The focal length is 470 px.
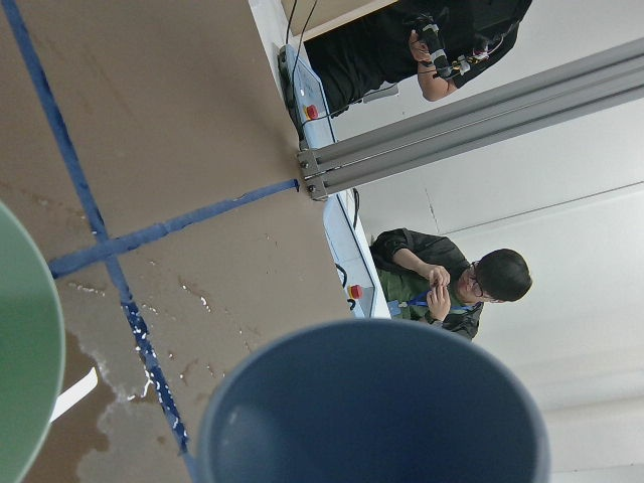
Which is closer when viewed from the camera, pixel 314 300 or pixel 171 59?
pixel 171 59

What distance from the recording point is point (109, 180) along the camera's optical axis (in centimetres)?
27.6

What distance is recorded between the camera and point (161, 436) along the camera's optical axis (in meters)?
0.263

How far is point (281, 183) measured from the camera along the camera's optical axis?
54.0 centimetres

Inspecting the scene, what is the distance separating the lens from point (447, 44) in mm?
1345

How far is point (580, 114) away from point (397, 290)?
1363mm

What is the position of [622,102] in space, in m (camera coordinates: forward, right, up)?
(0.508, 0.328, 0.151)

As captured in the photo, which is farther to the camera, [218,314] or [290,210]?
[290,210]

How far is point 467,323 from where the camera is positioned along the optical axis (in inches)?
73.74

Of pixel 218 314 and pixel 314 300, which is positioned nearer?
pixel 218 314

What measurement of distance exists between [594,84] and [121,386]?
1.775ft

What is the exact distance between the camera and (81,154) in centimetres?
26.1

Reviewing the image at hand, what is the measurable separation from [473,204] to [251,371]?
7.976 ft

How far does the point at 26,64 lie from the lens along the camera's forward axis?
242mm

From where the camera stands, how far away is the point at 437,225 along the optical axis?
250.9 centimetres

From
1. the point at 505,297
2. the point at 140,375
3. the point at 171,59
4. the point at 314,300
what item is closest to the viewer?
the point at 140,375

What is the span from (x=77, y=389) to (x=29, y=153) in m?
0.118

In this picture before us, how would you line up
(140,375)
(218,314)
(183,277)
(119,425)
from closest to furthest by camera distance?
1. (119,425)
2. (140,375)
3. (183,277)
4. (218,314)

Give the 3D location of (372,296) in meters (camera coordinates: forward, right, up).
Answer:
(1.104, 0.118, -0.134)

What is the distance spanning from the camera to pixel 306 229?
22.85 inches

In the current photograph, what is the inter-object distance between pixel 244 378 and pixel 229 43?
445 millimetres

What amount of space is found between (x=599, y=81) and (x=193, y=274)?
0.473 metres

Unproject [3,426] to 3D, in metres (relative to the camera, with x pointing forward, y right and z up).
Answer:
(0.156, -0.108, -0.063)
